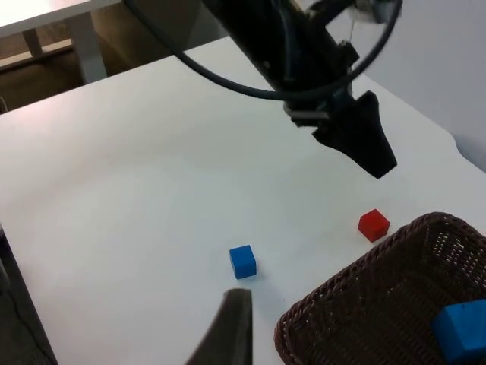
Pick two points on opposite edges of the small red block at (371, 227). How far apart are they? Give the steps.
Physical size ≈ 3.6 cm
Endpoints: (364, 235), (382, 216)
Size in pixels = √((382 − 364)² + (235 − 216)²) = 26 px
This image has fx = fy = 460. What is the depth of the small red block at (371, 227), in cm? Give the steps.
Depth = focal length × physical size / size in pixels = 460 × 3.6 / 26 = 63.7 cm
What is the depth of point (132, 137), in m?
0.776
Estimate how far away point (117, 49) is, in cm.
224.8
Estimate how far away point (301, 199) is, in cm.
68.9
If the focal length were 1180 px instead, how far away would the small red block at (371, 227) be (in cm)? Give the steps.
Depth = focal length × physical size / size in pixels = 1180 × 3.6 / 26 = 163.4 cm
